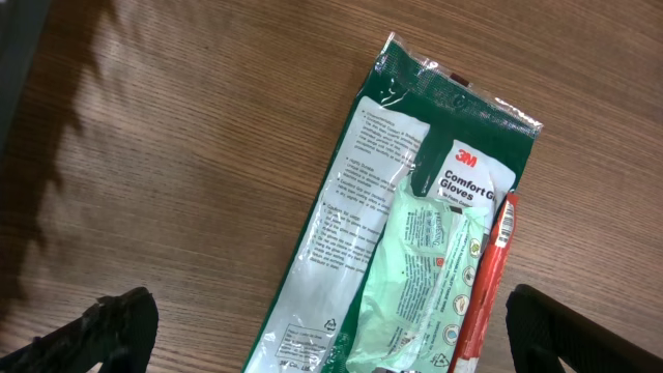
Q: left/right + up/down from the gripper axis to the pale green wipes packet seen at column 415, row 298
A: right by 4.9 centimetres, then down by 7.4 centimetres
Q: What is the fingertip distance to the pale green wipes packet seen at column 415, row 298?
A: around 11.8 centimetres
